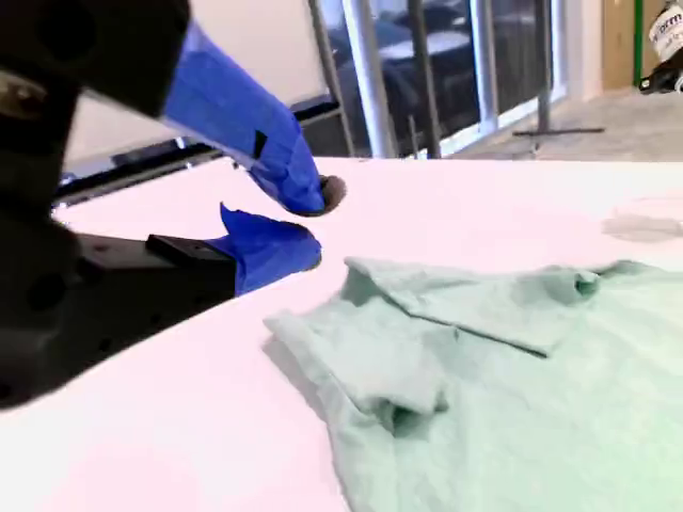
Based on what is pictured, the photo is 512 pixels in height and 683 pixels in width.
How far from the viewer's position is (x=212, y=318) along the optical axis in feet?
0.742

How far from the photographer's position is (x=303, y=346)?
174mm

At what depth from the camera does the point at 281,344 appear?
0.626 ft
